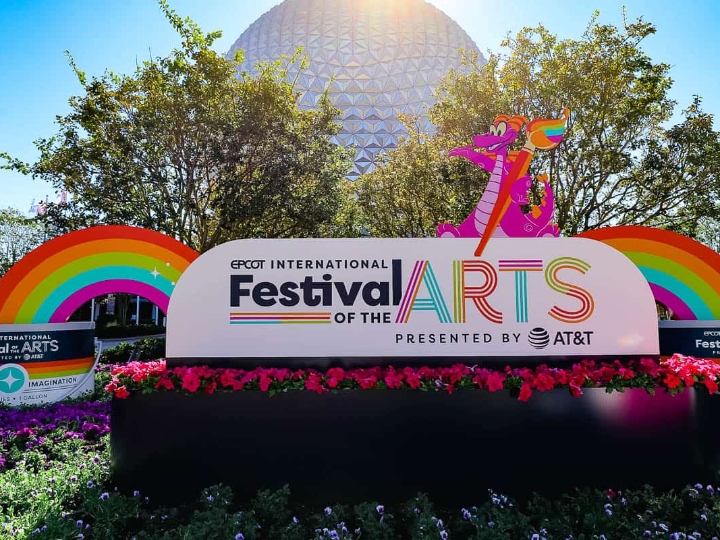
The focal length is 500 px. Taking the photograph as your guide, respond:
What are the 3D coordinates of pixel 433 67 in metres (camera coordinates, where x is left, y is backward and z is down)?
(-6.03, -41.25, -16.60)

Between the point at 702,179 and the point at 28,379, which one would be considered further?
the point at 702,179

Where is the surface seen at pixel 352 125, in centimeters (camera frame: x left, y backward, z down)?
(60, -3962, -1139)

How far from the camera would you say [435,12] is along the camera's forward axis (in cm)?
4570

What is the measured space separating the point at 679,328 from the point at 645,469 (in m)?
5.52

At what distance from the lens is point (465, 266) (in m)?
5.90

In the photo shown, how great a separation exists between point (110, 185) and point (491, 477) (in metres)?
15.7

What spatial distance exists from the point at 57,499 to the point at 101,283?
632cm

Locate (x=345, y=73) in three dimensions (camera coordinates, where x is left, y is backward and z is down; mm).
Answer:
(1217, -40737, -15943)

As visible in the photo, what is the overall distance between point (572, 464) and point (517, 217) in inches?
208

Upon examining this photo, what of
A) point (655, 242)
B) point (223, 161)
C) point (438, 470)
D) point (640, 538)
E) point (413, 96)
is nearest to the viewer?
point (640, 538)

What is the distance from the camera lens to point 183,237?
18.7 m

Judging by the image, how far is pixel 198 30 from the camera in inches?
641

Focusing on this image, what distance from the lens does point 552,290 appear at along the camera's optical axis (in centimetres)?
586

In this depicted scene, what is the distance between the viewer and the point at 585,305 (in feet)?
19.2

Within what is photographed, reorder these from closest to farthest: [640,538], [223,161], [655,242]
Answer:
1. [640,538]
2. [655,242]
3. [223,161]

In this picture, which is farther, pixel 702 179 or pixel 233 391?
pixel 702 179

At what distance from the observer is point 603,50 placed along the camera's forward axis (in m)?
16.0

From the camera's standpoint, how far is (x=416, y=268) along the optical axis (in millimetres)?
5901

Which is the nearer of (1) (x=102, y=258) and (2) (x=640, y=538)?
(2) (x=640, y=538)

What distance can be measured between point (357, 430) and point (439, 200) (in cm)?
1700

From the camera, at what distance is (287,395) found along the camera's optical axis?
5.26 metres

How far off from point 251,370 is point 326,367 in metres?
0.85
